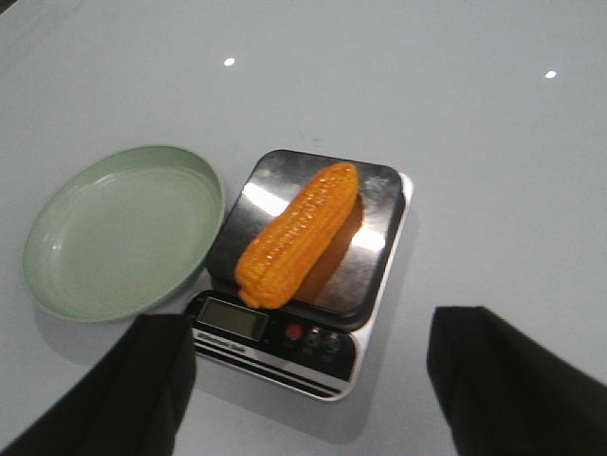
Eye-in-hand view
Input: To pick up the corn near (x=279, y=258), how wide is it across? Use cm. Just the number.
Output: 4.4
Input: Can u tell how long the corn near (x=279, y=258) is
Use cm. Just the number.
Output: 13.3
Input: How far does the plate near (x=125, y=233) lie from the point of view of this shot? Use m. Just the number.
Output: 0.456
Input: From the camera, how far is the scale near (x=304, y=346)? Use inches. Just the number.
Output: 13.2
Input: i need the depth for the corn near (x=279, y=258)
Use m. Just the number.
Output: 0.319
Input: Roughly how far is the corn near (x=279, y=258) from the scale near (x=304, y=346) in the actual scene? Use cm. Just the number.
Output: 6.8
